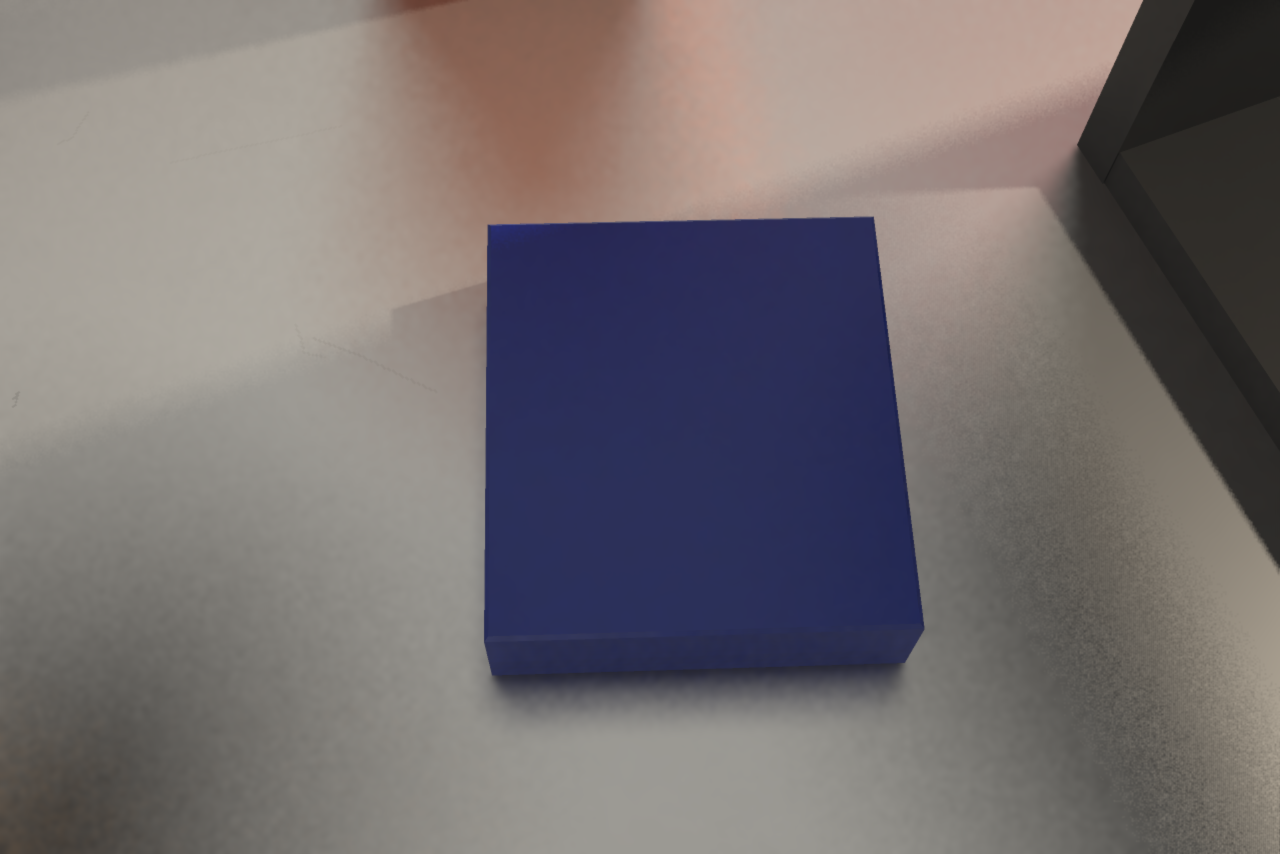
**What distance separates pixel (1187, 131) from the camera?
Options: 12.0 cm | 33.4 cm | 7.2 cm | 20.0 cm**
33.4 cm

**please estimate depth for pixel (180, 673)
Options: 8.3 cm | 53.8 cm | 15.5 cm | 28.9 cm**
28.9 cm

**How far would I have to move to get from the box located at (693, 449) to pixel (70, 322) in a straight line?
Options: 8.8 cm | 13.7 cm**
13.7 cm

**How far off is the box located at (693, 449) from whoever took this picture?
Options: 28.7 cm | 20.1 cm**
28.7 cm

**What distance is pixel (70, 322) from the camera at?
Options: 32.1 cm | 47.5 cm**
32.1 cm

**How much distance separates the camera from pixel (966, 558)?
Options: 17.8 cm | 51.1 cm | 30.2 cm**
30.2 cm

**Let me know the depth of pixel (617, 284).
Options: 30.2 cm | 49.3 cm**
30.2 cm

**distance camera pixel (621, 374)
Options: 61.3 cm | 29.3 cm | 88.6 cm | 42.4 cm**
29.3 cm

